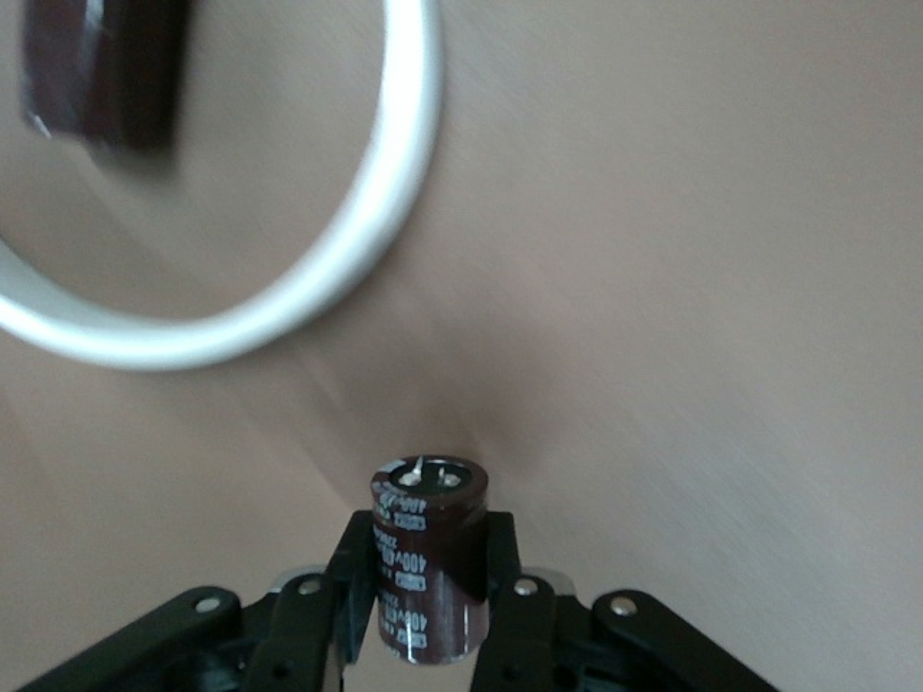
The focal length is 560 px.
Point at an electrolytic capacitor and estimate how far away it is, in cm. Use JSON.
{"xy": [430, 557], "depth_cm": 13.1}
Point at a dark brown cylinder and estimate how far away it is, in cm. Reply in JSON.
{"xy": [100, 72], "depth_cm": 14.3}
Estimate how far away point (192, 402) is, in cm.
18.0
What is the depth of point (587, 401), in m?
0.169
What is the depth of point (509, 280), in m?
0.164
